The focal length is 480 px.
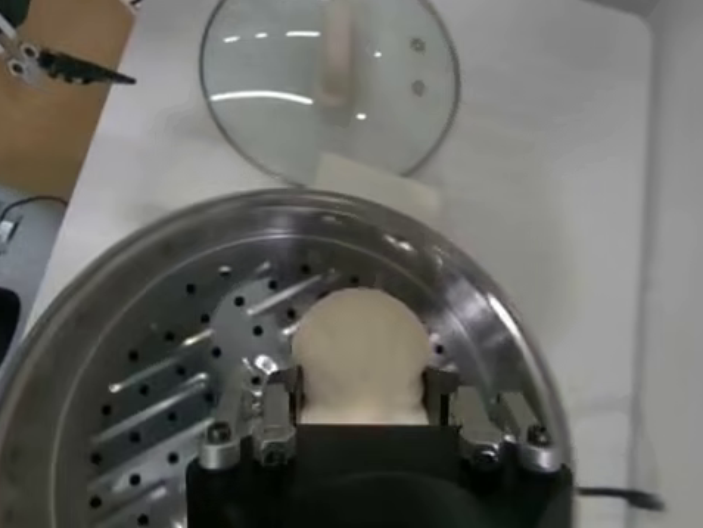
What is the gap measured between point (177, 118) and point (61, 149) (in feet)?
3.149

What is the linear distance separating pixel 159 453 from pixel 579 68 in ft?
1.959

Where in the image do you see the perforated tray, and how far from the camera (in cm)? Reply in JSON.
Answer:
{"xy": [159, 412], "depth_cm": 30.2}

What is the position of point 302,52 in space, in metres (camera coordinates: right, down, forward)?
(-0.054, -0.234, 0.532)

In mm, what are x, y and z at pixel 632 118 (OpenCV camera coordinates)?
(332, -171, 575)

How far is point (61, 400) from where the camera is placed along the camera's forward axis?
0.278 metres

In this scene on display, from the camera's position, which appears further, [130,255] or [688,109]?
[688,109]

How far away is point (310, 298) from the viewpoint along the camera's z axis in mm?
330

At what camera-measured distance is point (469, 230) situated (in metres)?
0.513

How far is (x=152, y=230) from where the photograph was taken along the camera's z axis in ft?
0.843

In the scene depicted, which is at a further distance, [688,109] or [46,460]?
[688,109]

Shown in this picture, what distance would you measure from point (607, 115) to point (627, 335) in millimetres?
256

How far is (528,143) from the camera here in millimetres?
546

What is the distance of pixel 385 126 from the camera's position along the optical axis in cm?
52.2

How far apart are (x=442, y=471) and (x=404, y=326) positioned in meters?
0.093

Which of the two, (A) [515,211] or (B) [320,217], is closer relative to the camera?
(B) [320,217]

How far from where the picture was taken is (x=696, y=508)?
409 mm

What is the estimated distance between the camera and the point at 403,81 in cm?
53.8
